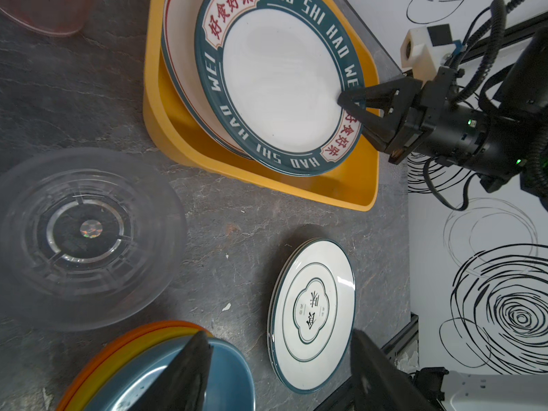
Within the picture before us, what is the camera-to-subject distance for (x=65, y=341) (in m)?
0.172

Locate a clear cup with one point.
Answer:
[76, 237]

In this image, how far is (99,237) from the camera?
0.616 feet

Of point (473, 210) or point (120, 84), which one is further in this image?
point (473, 210)

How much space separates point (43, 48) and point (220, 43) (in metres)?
0.128

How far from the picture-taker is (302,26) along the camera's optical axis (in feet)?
0.860

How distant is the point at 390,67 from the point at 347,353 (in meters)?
0.695

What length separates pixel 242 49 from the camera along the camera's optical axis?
0.748 ft

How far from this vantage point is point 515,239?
0.559 m

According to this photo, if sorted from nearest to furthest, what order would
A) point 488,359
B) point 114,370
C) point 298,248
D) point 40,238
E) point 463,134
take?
point 114,370, point 40,238, point 463,134, point 298,248, point 488,359

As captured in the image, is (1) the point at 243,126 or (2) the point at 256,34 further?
(2) the point at 256,34

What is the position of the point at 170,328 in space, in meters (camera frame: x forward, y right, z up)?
(0.164, -0.074, -0.082)

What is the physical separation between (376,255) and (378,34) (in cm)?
53.5

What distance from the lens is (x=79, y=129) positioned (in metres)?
0.183

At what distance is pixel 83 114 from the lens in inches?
7.29

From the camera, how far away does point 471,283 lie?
0.618 meters

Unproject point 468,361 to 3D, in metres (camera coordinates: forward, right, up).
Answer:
(0.619, 0.545, -0.408)

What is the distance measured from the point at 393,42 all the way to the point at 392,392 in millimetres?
783
